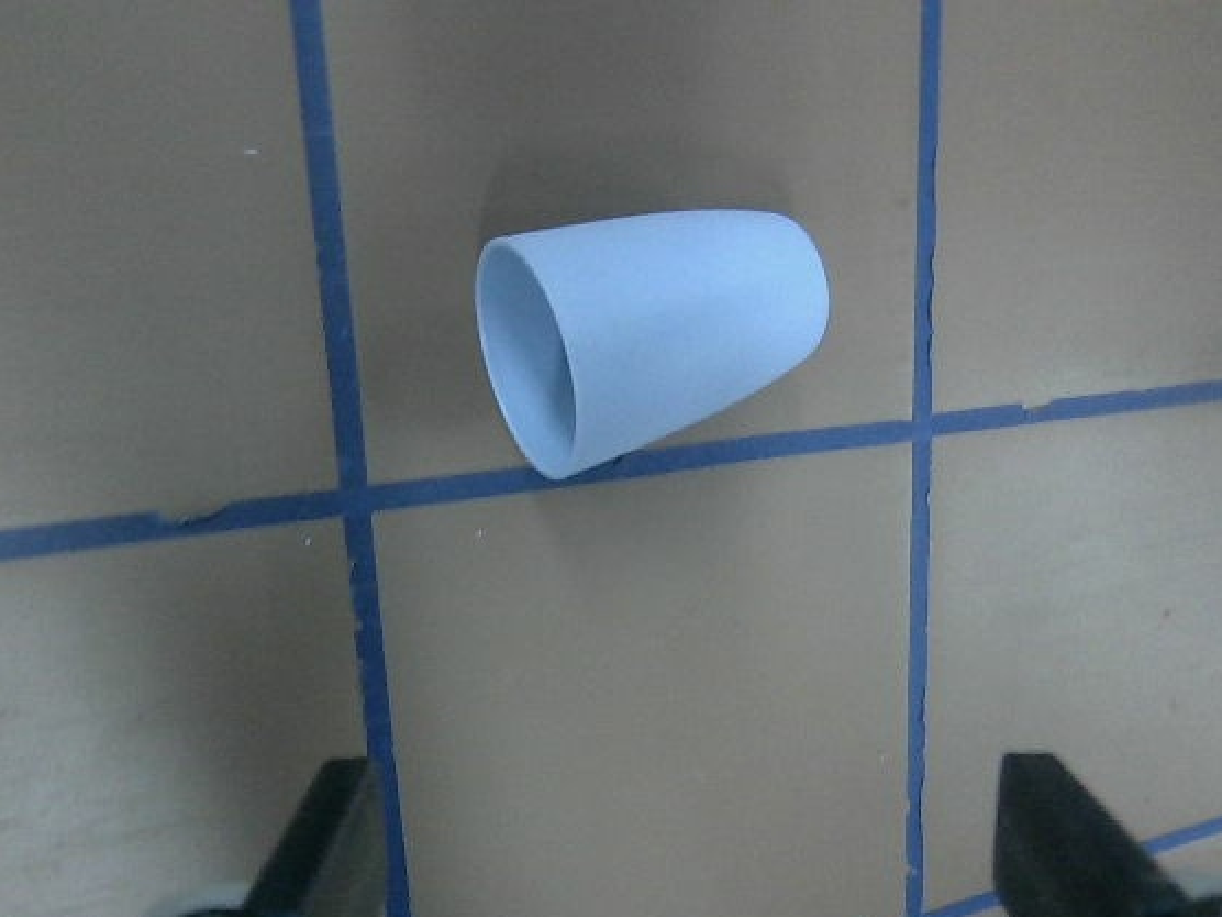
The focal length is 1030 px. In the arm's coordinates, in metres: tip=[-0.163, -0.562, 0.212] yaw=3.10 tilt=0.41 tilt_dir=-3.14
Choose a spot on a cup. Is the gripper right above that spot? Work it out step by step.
Cup: pixel (627, 328)
Where the gripper would land: (403, 527)
Gap right in the image ≈ 0.056 m
Gap up in the image ≈ 0.067 m
Image right, in the arm's axes = (cos(yaw), sin(yaw)) = (cos(3.10), sin(3.10)) = (-0.999, 0.042)
Image up, in the arm's axes = (-sin(yaw), cos(yaw)) = (-0.042, -0.999)
Move = gap right × image right + gap up × image up = 0.056 × (-0.999, 0.042) + 0.067 × (-0.042, -0.999) = (-0.059, -0.065) m
New position = tip + move = (-0.163, -0.562) + (-0.059, -0.065) = (-0.222, -0.627) m
Distance to move = √((-0.059)² + (-0.065)²) = 0.088 m
Lined up (within 0.02 m)? 0.088 ≥ 0.02, so no
